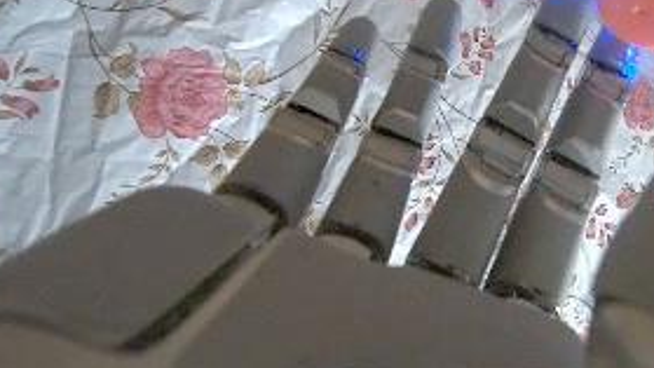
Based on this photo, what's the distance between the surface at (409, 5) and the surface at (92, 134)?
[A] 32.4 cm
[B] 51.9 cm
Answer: [A]
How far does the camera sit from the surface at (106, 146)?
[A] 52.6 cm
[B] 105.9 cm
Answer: [A]
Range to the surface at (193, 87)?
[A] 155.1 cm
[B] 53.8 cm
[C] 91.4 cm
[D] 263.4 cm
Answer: [B]
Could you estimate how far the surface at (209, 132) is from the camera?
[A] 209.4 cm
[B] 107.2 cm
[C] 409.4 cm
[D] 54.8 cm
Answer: [D]
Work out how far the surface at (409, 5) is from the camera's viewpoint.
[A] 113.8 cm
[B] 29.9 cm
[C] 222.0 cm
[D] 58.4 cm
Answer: [D]
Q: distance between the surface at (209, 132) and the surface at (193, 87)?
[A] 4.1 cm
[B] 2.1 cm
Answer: [A]
